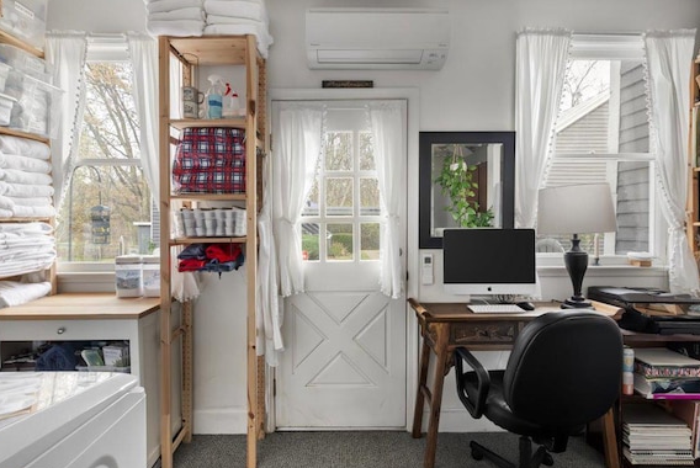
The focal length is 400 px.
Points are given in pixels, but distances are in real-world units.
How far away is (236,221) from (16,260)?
1.24 metres

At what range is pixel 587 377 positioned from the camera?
5.35 ft

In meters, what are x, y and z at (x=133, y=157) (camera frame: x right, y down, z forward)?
(-1.44, -0.51, 2.72)

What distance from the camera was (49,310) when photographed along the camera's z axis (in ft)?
6.86

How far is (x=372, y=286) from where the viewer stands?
2.65 m

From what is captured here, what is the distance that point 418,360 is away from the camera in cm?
262

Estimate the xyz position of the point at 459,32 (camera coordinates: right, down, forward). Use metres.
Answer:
(0.71, -1.30, 2.57)

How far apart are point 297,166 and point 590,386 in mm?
1937

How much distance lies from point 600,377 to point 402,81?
6.46ft

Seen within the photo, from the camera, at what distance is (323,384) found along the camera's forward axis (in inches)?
105

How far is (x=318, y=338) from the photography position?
8.74 ft

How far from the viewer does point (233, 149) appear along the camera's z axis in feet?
7.62

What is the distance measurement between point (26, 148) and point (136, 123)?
615 mm

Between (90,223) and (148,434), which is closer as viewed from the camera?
(148,434)

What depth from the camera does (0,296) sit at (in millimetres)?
2226

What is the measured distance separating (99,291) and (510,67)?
3033 millimetres

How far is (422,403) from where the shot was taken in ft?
8.18

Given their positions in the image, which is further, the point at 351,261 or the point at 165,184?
the point at 351,261

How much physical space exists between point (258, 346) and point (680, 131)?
2.96m

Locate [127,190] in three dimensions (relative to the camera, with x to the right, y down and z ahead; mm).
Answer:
(-1484, -292, 2722)
